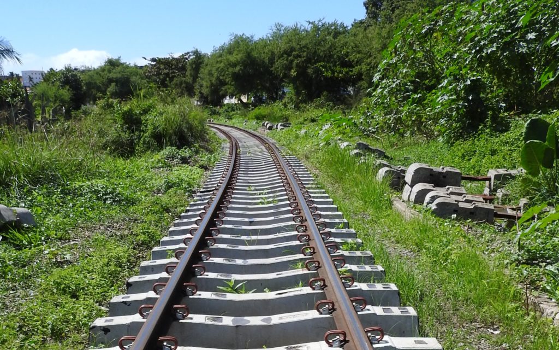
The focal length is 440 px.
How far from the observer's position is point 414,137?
13203mm

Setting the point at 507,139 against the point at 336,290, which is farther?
the point at 507,139

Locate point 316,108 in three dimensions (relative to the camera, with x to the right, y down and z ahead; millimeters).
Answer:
(2721, -4826, 32031)

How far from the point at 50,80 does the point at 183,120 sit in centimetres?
5329

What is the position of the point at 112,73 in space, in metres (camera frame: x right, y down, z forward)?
(-28.69, -17.46, 75.50)

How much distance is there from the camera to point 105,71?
250ft

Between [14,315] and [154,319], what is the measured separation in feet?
4.76

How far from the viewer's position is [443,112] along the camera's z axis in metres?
11.4

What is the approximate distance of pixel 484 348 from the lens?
116 inches

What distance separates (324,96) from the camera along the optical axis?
35.6m

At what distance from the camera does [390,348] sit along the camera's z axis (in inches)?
101

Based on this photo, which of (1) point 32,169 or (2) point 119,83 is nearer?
(1) point 32,169

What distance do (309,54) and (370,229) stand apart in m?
34.3

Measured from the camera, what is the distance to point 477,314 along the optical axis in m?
3.38

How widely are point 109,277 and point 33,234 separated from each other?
1509mm

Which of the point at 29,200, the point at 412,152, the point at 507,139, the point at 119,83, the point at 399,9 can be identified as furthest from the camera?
the point at 119,83

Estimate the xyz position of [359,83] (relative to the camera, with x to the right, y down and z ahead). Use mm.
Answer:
(6437, -7360, 35438)

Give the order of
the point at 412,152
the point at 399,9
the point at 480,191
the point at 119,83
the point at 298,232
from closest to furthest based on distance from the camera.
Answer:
the point at 298,232
the point at 480,191
the point at 412,152
the point at 399,9
the point at 119,83

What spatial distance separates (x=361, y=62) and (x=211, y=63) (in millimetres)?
24614

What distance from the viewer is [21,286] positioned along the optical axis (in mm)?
3979

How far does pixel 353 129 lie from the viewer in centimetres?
1523

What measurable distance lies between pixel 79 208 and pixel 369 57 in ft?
98.6

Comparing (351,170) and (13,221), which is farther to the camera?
(351,170)
